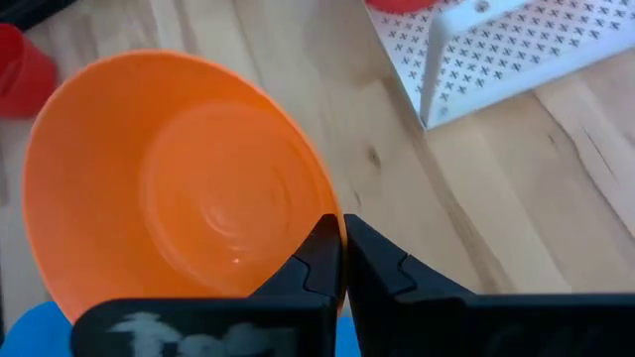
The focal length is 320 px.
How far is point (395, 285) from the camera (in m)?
0.064
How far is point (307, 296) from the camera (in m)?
0.058
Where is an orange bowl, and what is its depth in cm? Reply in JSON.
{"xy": [180, 196], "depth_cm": 14.9}
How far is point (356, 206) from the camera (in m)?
0.288
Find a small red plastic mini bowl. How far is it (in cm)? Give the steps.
Pixel: (27, 67)
Edges: (28, 39), (28, 116)
Size in the image = 116 - 39 = 77 px
Physical size ≈ 9.1 cm
Depth = focal length × physical size / size in the image = 320 × 9.1 / 77 = 37.8 cm
